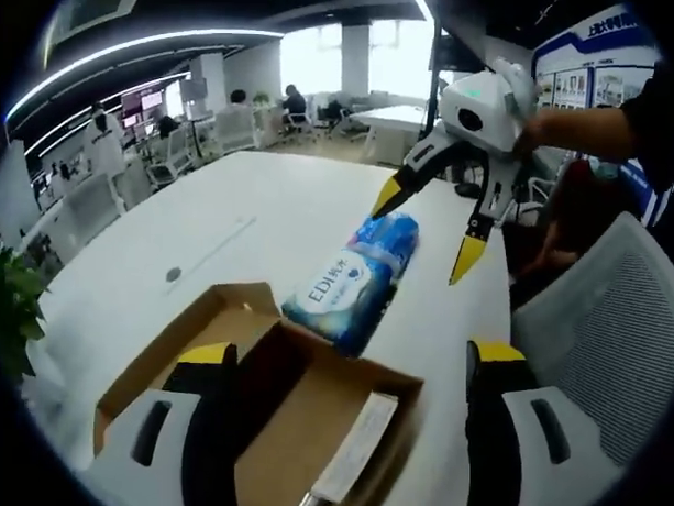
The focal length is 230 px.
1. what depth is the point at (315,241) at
About 463 mm from the camera.
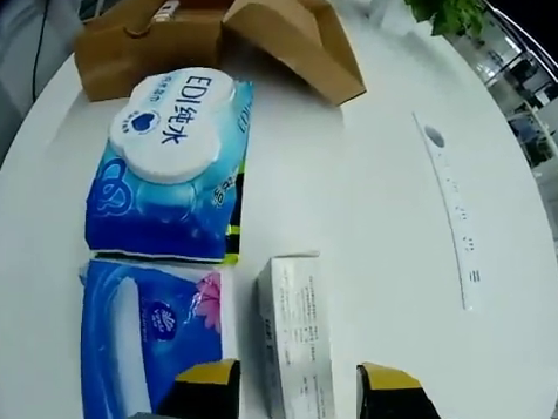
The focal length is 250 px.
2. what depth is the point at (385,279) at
About 199 mm from the camera.
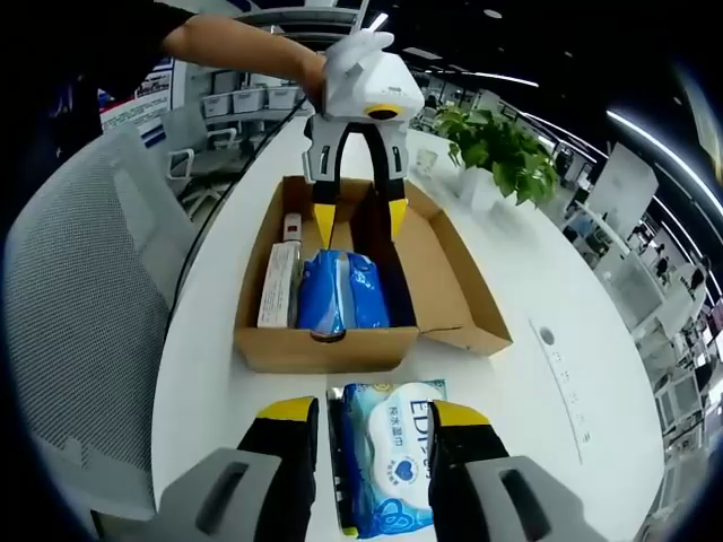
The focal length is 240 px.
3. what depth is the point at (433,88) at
About 4396 mm from the camera.
